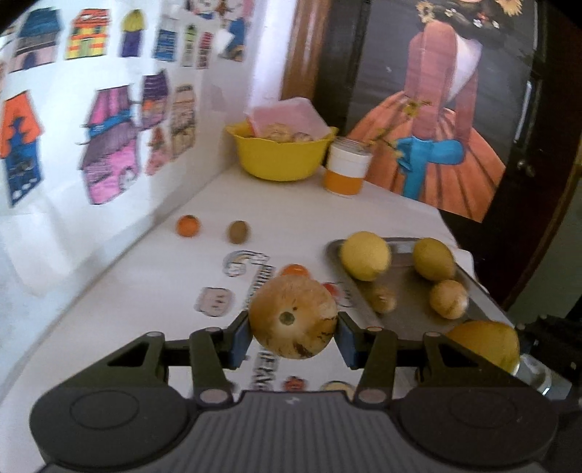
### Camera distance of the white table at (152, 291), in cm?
23.9 centimeters

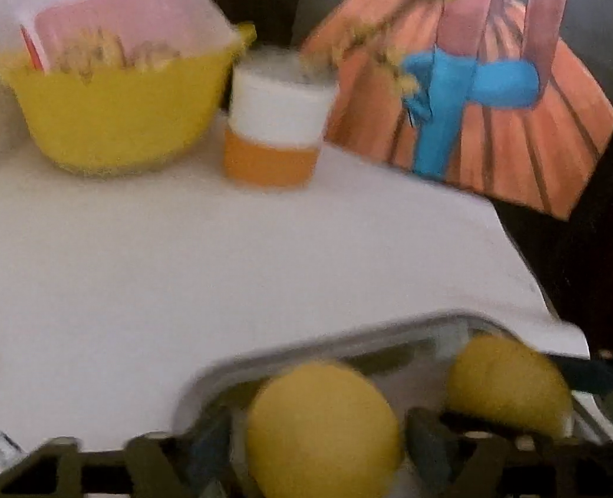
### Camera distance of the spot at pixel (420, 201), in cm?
40.6 centimeters

